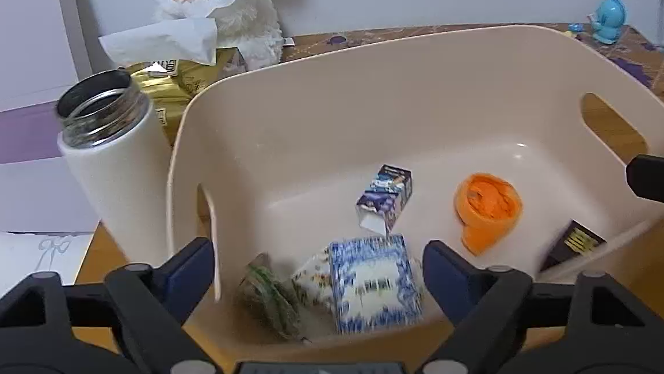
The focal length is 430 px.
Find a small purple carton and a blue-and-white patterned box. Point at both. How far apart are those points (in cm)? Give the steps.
Small purple carton: pixel (383, 196), depth ≈ 30.2 cm
Blue-and-white patterned box: pixel (374, 289), depth ≈ 22.3 cm
Gap across the image ≈ 4.4 cm
Depth gap = 30.2 - 22.3 = 7.9 cm
Straight-line distance = √(gap across the image² + depth gap²) = √(4.4² + 7.9²) = 9.0 cm
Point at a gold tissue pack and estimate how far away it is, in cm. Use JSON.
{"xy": [170, 76], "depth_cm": 40.3}
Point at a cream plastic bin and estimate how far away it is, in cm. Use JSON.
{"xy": [434, 78], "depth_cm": 31.3}
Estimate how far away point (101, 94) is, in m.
0.220
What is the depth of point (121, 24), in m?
0.562
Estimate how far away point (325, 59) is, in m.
0.287
